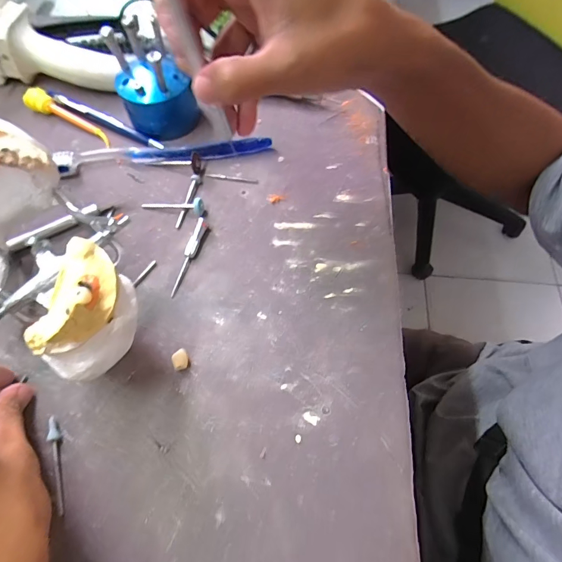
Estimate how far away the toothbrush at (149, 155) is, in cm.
30.1
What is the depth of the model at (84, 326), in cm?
18.1
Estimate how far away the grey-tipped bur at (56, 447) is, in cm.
20.2
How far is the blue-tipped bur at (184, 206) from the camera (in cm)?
28.0
